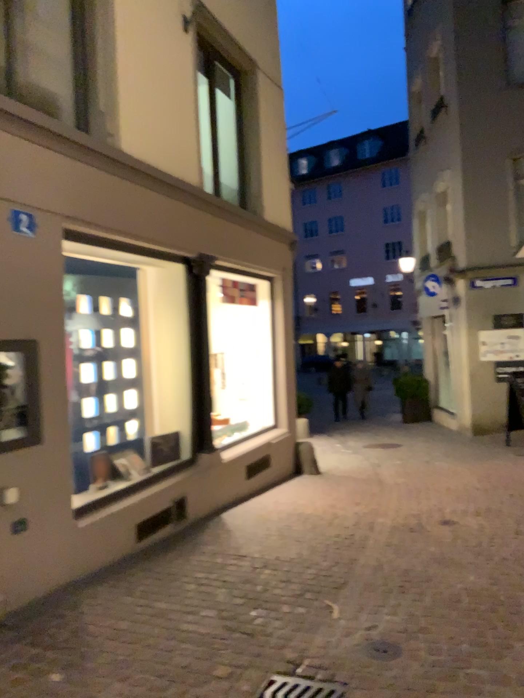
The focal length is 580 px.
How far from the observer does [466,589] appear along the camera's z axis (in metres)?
3.63

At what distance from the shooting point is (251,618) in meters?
3.29

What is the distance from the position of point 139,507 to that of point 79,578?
32.3 inches

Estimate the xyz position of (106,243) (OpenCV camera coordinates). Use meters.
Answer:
(-1.16, -0.74, 4.39)

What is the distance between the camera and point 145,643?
3.02 meters

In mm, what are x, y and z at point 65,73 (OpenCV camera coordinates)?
(-1445, -1983, 4312)

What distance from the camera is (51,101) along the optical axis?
165 inches

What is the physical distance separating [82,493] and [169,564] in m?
0.95

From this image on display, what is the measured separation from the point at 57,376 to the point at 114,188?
1.54m

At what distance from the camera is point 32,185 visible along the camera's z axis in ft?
11.8

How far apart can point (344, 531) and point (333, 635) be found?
194 cm

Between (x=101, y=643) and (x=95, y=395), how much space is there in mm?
2227

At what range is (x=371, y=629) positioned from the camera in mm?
3133

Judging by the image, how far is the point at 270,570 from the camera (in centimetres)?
407

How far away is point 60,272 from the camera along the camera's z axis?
381cm

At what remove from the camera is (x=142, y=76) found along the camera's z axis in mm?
4742

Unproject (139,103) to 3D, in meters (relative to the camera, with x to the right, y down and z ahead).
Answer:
(-0.99, -1.93, 4.73)
